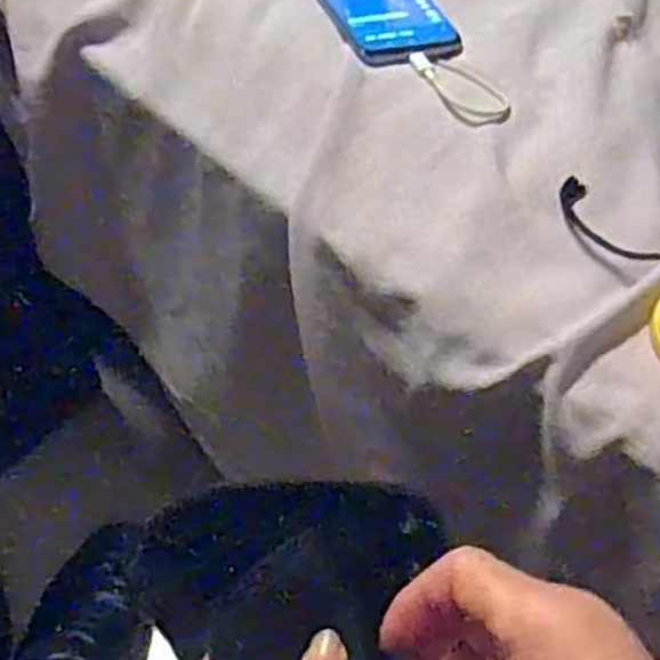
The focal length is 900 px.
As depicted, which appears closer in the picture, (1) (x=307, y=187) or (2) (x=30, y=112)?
(1) (x=307, y=187)

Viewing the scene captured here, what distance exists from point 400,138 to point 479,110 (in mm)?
50

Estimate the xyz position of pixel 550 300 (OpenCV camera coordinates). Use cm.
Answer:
(11.6, -1.5, 47.5)

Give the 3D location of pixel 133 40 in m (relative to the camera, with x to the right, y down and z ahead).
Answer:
(-0.130, -0.191, 0.599)

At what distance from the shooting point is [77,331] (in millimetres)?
802

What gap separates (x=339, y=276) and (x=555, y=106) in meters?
0.16

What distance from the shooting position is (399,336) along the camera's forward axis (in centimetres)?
51.6

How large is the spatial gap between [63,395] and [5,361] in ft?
0.20

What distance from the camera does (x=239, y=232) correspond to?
0.58 m

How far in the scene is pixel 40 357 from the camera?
2.670 feet

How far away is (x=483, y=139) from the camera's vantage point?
1.734ft

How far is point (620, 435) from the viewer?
0.44 meters

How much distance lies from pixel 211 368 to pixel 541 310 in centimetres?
30.3

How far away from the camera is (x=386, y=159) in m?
0.53

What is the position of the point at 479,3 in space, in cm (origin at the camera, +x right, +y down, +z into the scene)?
(10.1, -22.2, 62.0)

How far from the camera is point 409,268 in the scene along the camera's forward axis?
50.4 cm

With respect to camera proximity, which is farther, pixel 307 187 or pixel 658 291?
pixel 307 187

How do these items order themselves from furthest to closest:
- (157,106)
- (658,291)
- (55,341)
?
(55,341) > (157,106) > (658,291)

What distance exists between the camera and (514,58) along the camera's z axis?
0.57m

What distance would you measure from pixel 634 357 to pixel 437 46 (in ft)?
0.80

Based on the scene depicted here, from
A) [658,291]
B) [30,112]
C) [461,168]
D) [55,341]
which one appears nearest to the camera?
[658,291]

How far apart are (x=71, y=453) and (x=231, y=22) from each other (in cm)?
43.4
